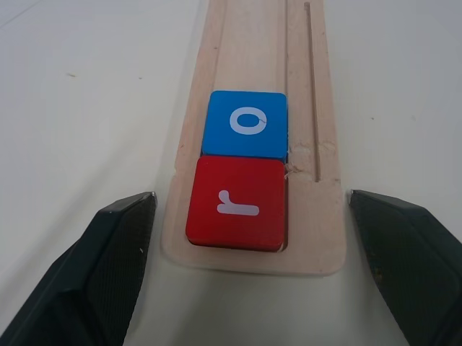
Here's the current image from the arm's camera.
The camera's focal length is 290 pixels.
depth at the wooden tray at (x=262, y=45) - 0.14 meters
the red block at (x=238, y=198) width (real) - 0.03 meters
